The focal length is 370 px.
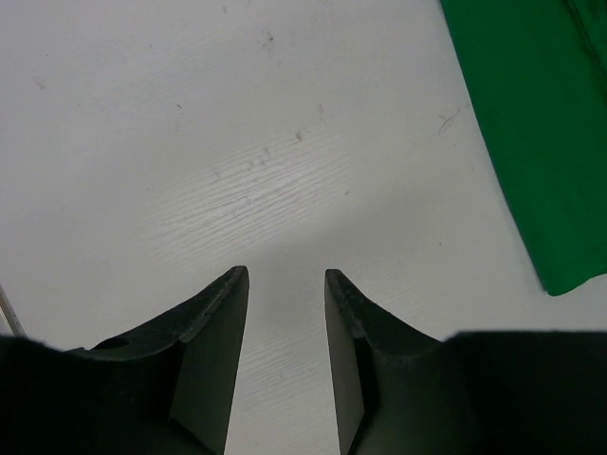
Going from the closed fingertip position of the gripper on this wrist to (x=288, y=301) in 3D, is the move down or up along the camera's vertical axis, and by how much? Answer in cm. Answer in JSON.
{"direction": "down", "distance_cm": 4.2}

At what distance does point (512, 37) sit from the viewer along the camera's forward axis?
1.042 feet

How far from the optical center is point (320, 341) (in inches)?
12.57

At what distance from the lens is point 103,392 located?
0.04 metres

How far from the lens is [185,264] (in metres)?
0.31

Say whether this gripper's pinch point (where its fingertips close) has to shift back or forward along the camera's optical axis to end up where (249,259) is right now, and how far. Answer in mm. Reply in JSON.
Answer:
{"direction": "forward", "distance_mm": 165}

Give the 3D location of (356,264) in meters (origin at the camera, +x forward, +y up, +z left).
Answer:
(0.319, -0.027, -0.049)

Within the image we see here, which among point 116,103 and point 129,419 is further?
point 116,103

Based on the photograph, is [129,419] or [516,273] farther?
[516,273]

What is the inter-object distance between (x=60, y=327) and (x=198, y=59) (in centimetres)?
25.4

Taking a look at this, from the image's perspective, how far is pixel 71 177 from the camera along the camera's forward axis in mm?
306

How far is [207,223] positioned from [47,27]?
0.680ft

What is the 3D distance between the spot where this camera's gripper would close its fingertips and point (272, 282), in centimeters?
16.9

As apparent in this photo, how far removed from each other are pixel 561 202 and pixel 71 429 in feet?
1.27

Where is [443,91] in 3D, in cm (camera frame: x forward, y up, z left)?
(32.0, 12.3, -12.5)

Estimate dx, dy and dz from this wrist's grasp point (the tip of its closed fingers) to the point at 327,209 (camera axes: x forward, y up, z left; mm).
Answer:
(168, 37, -29)

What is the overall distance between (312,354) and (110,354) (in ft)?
0.89

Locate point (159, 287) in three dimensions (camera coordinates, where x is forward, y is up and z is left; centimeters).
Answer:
(31.2, -4.6, 11.8)

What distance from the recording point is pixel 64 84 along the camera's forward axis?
0.30 metres

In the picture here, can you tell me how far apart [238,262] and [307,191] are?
0.08m

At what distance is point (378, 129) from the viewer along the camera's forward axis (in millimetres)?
318

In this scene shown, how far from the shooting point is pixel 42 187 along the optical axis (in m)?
0.30

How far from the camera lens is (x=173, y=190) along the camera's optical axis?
0.31 meters

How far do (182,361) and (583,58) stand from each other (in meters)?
0.41

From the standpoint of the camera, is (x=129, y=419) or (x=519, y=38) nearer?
(x=129, y=419)
